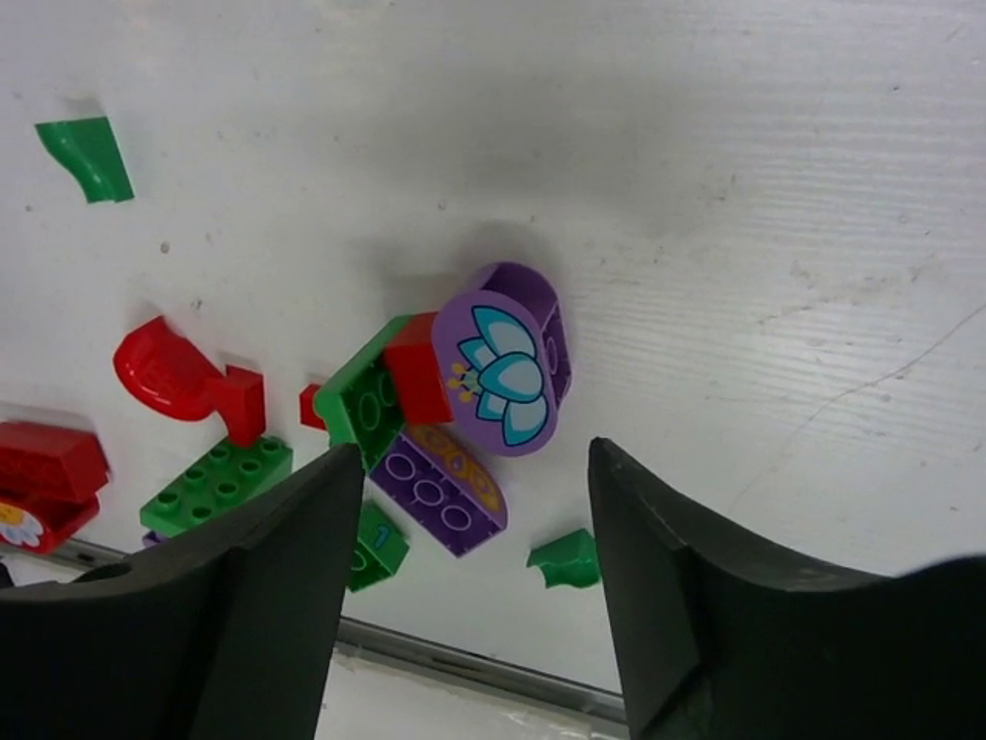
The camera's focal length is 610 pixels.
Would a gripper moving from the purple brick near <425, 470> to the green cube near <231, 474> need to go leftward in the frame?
yes
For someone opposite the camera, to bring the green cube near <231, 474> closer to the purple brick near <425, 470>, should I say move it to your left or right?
left
